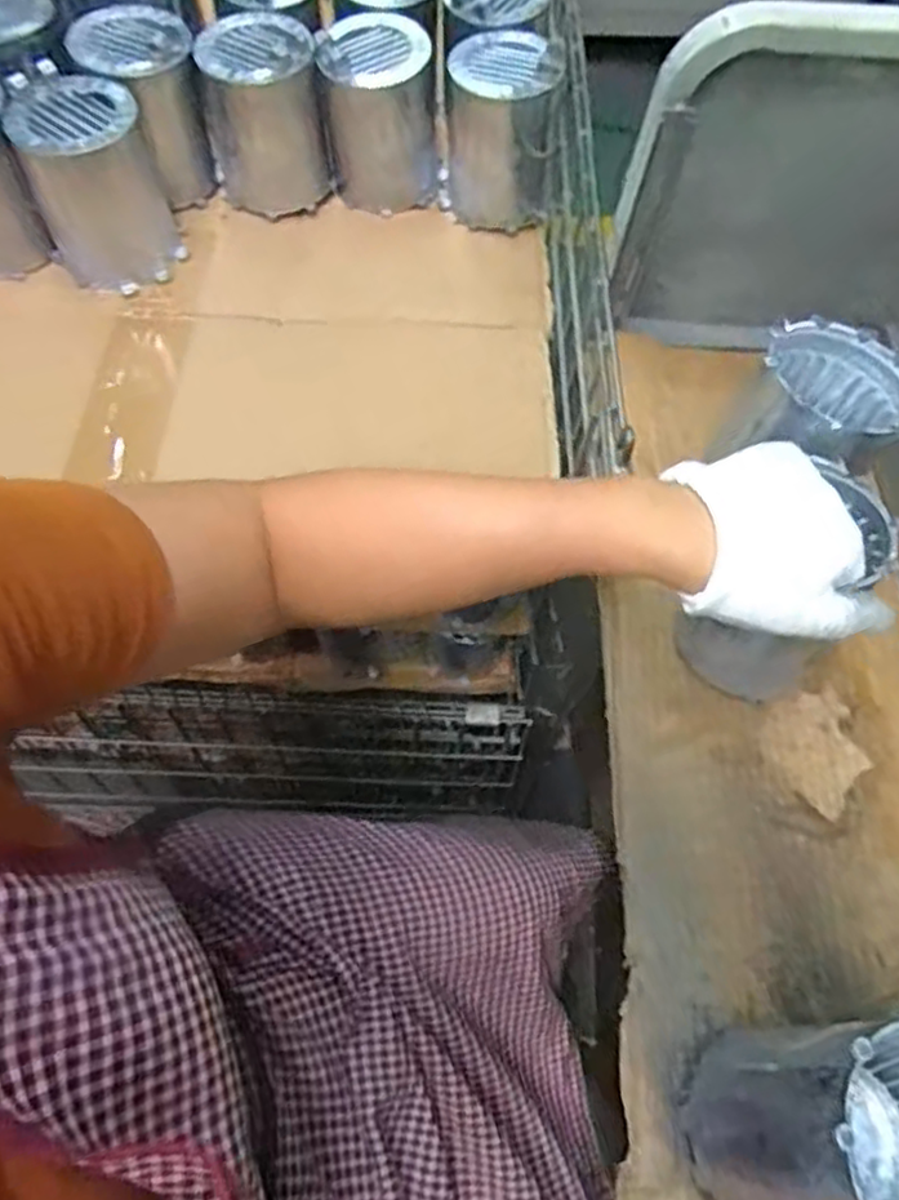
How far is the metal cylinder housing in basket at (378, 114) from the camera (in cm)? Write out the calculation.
Opposite edges: (370, 12), (390, 215)
True size ~ 16.8 cm
Size in the image = sqrt((390 - 370)**2 + (215 - 12)**2) = 204 px
Focal length ~ 830 px
Distance = focal length * true size / size in the image = 830 * 16.8 / 204 = 68.4 cm
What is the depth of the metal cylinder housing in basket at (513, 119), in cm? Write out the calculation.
Opposite edges: (505, 30), (505, 233)
True size ~ 16.8 cm
Size in the image = 233 - 30 = 203 px
Distance = focal length * true size / size in the image = 830 * 16.8 / 203 = 68.7 cm
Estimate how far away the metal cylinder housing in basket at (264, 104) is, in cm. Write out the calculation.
Opposite edges: (248, 12), (277, 220)
True size ~ 16.9 cm
Size in the image = sqrt((277 - 248)**2 + (220 - 12)**2) = 210 px
Distance = focal length * true size / size in the image = 830 * 16.9 / 210 = 66.8 cm
